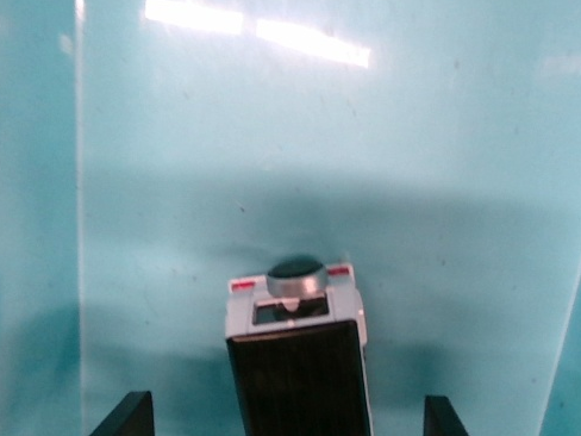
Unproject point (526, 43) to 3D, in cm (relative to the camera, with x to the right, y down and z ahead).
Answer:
(9.4, -6.9, 17.9)

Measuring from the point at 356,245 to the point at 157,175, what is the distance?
8.7 centimetres

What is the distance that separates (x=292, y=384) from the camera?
0.152m

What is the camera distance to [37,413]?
0.179 m

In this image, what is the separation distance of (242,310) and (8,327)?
7.8 cm

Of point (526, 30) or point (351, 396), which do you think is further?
point (526, 30)

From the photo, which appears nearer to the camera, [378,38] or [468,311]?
[378,38]

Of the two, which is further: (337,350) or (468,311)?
(468,311)

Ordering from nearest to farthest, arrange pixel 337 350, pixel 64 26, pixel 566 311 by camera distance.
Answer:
pixel 337 350 → pixel 64 26 → pixel 566 311

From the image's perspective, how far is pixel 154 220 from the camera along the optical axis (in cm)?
19.6

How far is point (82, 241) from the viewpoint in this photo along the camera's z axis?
0.197m

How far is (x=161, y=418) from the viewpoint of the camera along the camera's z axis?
0.214 metres

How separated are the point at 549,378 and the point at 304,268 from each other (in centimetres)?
13.5

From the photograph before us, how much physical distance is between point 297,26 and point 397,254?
101mm

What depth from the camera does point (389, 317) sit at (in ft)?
0.665

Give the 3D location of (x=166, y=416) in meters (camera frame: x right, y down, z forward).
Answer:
(-0.058, 0.092, 0.213)

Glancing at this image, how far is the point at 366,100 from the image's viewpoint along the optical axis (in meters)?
0.185

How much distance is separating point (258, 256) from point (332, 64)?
0.084 m

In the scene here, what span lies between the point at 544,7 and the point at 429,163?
0.074 metres

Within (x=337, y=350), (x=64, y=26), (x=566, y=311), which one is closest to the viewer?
(x=337, y=350)

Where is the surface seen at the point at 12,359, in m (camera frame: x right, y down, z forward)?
(-0.096, 0.049, 0.163)

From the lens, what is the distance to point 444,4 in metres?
0.177

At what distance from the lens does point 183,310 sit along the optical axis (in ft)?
0.666
